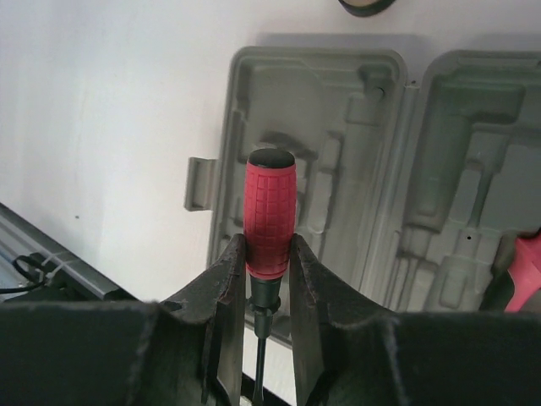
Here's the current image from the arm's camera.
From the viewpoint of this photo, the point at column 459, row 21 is 0.183 meters away.
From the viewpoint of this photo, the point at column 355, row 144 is 0.214 meters away.
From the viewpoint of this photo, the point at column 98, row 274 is 0.390 meters away.
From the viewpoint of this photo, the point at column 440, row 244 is 0.186 meters away.
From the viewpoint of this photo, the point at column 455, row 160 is 0.181 meters away.
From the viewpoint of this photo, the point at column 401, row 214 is 0.189 meters away.
